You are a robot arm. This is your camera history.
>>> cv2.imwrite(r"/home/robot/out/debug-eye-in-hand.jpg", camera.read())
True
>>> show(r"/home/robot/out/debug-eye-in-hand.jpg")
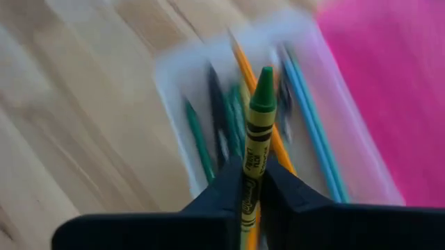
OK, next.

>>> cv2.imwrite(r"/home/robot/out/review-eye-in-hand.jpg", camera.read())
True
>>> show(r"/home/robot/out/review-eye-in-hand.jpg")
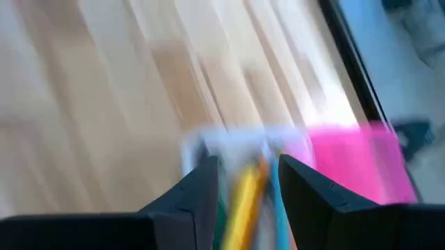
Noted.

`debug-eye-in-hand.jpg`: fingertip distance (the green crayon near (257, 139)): 3.9 cm
